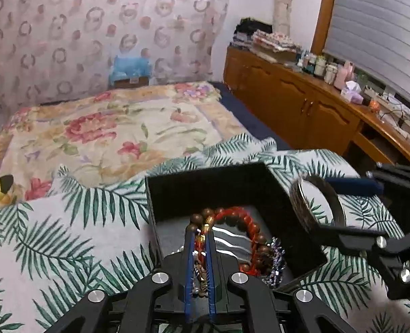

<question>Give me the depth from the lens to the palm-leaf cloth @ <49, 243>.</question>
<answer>167 millimeters</answer>
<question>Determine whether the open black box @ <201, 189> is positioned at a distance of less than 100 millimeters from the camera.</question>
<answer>no</answer>
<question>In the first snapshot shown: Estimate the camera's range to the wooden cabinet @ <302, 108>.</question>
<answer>1320 millimeters</answer>
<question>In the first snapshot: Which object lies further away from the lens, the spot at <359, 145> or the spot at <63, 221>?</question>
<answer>the spot at <359, 145></answer>
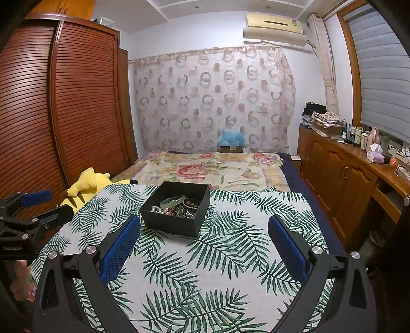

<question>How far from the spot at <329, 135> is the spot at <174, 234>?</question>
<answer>1721 millimeters</answer>
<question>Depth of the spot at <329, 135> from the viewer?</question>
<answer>1227 millimeters</answer>
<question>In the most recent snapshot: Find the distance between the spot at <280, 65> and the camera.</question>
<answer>1578 millimeters</answer>
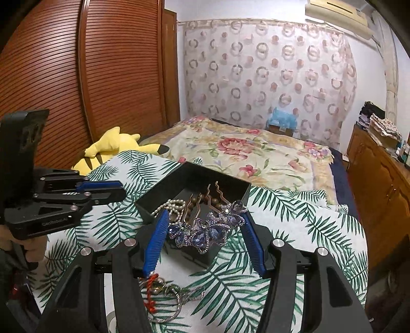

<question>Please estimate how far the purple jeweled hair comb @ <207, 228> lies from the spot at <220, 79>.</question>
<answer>2143 millimeters</answer>
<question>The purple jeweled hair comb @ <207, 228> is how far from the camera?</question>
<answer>106 millimeters</answer>
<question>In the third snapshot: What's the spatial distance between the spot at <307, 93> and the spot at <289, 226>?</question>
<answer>1894 millimeters</answer>
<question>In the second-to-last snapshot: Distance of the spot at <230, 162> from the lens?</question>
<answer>1389 millimeters</answer>
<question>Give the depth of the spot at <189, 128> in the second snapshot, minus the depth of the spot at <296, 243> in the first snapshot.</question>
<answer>2020 millimeters</answer>
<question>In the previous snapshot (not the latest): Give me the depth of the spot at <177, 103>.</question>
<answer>2064 millimeters</answer>
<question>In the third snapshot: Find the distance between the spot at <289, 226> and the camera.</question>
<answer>229 millimeters</answer>
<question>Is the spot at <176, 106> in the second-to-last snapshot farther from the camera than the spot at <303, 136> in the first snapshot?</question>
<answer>yes</answer>
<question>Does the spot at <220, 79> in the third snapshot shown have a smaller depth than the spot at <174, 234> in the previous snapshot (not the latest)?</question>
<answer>no</answer>
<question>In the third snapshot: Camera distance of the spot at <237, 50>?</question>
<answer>1498 millimeters</answer>
